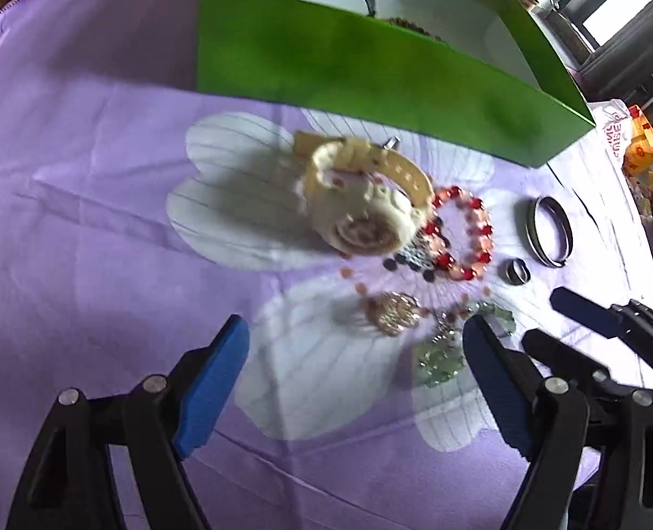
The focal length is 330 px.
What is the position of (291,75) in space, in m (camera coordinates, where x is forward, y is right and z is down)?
(0.159, -0.021, -0.103)

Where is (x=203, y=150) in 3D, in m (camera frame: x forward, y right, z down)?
(0.159, -0.066, -0.059)

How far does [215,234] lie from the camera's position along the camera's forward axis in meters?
0.150

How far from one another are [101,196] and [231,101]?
93 millimetres

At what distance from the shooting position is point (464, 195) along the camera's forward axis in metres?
0.203

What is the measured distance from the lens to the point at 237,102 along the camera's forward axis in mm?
174

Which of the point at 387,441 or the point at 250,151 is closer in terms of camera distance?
the point at 387,441

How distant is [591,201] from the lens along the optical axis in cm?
26.3

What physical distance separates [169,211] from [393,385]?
0.138 metres

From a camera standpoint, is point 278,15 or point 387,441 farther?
point 387,441

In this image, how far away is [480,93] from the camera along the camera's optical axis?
0.162 meters

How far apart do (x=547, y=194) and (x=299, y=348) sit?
24.4 cm

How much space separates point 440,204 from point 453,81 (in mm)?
75

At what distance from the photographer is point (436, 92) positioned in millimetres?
166

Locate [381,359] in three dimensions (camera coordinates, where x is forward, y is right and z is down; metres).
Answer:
(0.157, 0.026, 0.047)

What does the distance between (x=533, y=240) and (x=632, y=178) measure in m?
1.426

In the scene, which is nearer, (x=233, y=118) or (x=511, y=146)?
(x=233, y=118)

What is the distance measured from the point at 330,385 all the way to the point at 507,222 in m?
0.166

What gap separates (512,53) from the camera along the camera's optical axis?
0.815ft

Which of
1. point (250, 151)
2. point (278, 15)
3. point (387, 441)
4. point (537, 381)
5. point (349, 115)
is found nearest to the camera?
point (537, 381)

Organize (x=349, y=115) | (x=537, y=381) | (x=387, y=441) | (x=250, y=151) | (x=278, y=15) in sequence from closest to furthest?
(x=537, y=381) < (x=278, y=15) < (x=387, y=441) < (x=250, y=151) < (x=349, y=115)

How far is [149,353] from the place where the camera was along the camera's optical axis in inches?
4.99

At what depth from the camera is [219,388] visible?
89 millimetres
